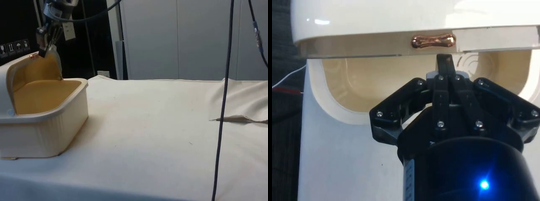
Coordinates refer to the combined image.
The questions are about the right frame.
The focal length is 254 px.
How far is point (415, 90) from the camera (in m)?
0.18
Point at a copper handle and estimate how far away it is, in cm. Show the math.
Pixel: (433, 41)
Edge pixels: (410, 41), (456, 40)
Size in the image = √((456 − 410)² + (41 − 40)²) = 46 px
Physical size ≈ 4.5 cm
Depth = focal length × physical size / size in the image = 254 × 4.5 / 46 = 24.8 cm
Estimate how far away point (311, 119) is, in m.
0.55
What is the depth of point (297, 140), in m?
1.32
